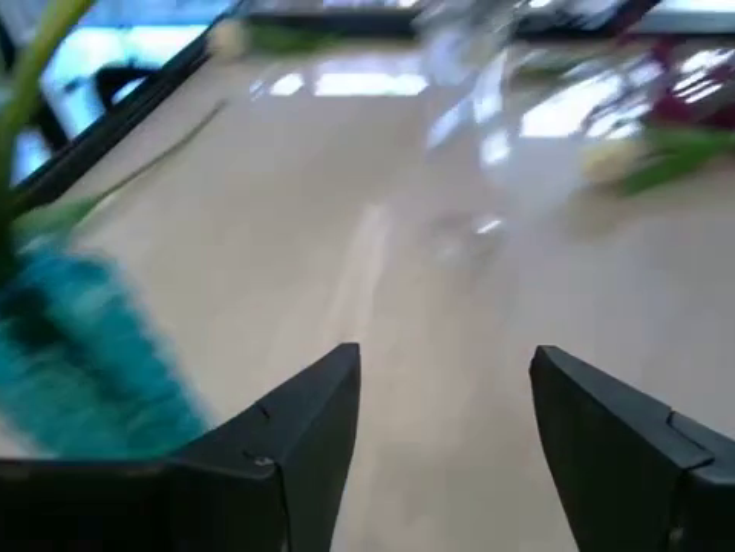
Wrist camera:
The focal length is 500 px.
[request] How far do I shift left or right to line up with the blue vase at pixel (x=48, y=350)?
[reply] left 4.5in
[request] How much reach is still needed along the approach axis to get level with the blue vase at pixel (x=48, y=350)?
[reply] approx. 1.3in
